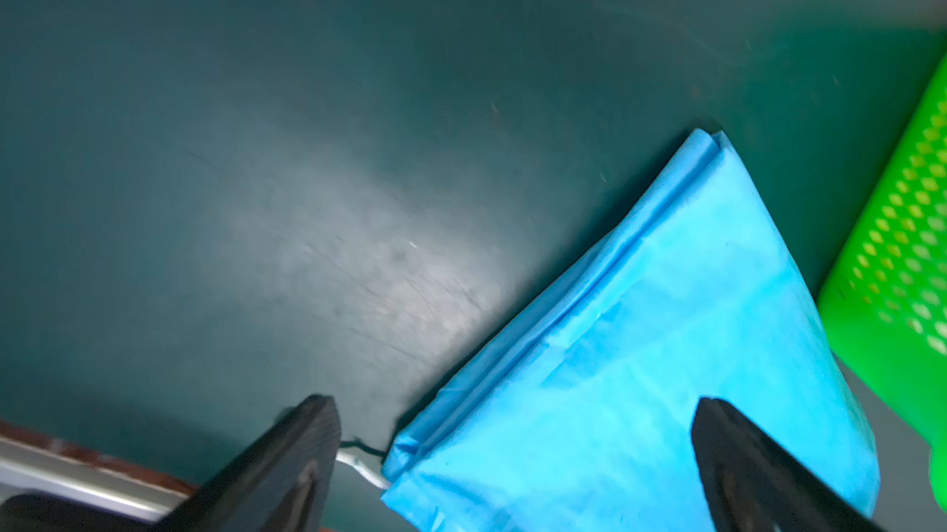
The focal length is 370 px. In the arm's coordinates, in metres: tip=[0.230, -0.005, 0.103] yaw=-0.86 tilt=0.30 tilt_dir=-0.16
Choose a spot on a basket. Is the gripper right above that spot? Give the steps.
Basket: at (942, 232)
Going straight down, the gripper lands at: (475, 270)
Offset right in the picture: about 0.234 m
Offset up in the picture: about 0.013 m
Picture right, in the arm's axes = (cos(yaw), sin(yaw)) = (cos(-0.86), sin(-0.86)) = (0.652, -0.758)
Picture up, in the arm's axes = (-sin(yaw), cos(yaw)) = (0.758, 0.652)
Move = offset right * picture right + offset up * picture up = 0.234 * (0.652, -0.758) + 0.013 * (0.758, 0.652) = (0.162, -0.169) m
Target = tip + move = (0.230, -0.005) + (0.162, -0.169) = (0.392, -0.174) m
Length of the move = sqrt(0.162^2 + (-0.169)^2) = 0.234 m
Lined up (within 0.02 m)? 0.234 >= 0.02, so no
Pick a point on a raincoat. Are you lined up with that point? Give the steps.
Raincoat: at (654, 336)
Going straight down, the gripper lands at: (475, 270)
Offset right in the picture: about 0.092 m
Offset up in the picture: about -0.040 m
Picture right, in the arm's axes = (cos(yaw), sin(yaw)) = (cos(-0.86), sin(-0.86)) = (0.652, -0.758)
Picture up, in the arm's axes = (-sin(yaw), cos(yaw)) = (0.758, 0.652)
Move = offset right * picture right + offset up * picture up = 0.092 * (0.652, -0.758) + (-0.040) * (0.758, 0.652) = (0.030, -0.096) m
Target = tip + move = (0.230, -0.005) + (0.030, -0.096) = (0.260, -0.101) m
Length of the move = sqrt(0.030^2 + (-0.096)^2) = 0.101 m
Lined up (within 0.02 m)? 0.101 >= 0.02, so no
